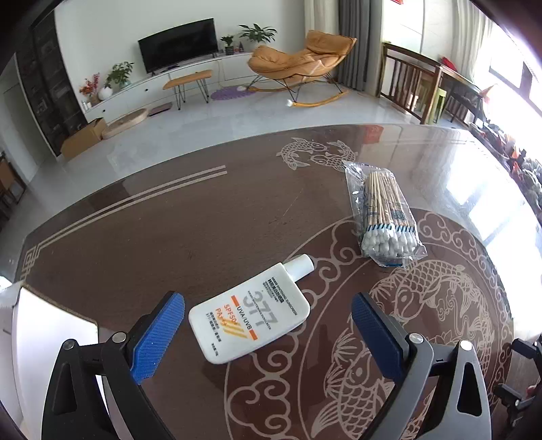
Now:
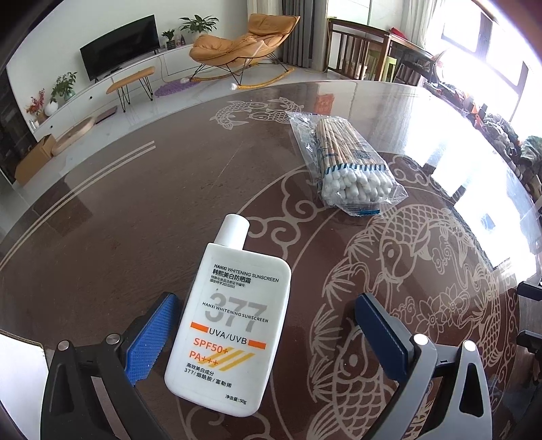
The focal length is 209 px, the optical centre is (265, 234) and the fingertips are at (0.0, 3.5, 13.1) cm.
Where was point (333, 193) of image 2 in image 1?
[370, 247]
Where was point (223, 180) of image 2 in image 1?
[287, 219]
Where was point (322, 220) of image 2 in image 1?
[358, 265]
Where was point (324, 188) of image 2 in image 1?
[364, 242]
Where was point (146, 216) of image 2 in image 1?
[218, 236]
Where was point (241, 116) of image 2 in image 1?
[304, 157]
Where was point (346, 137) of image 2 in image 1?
[389, 195]
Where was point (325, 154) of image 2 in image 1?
[370, 211]
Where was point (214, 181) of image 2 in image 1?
[280, 218]
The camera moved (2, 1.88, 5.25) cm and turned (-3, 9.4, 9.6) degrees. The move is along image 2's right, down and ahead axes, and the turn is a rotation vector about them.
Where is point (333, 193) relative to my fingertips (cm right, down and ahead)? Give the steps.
In image 1: (370, 247)
Lens distortion: small
Corrected for the turn = (370, 247) rotated by (3, -9.4, -9.6) degrees = (330, 222)
Shift in y = 222 - 193 = 29 px
Pixels from centre = 222 - 234 = -12 px
Depth = (focal length × move down - pixels from centre × move ahead) / shift = (209 × 1.88 - (-12) × 5.25) / 29 = (392.92 - (-63)) / 29 = 455.92 / 29 = 15.7 cm
Right of the camera ≈ 5.4 cm
Down from the camera ≈ -3.3 cm
Offset = (right, down, depth) - fingertips = (5.4, -3.3, 15.7) - (0.0, 3.5, 13.1) = (5.4, -6.8, 2.6) cm
If I closed now, would that point be between the fingertips? no
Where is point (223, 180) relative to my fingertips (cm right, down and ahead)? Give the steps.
In image 1: (287, 219)
Lens distortion: too large to triangulate
Depth by eye ≈ 18.3 cm
Right of the camera ≈ -3.8 cm
Down from the camera ≈ -4.9 cm
Offset = (right, down, depth) - fingertips = (-3.8, -4.9, 18.3) - (0.0, 3.5, 13.1) = (-3.8, -8.4, 5.2) cm
If I closed now, would that point be between the fingertips? no
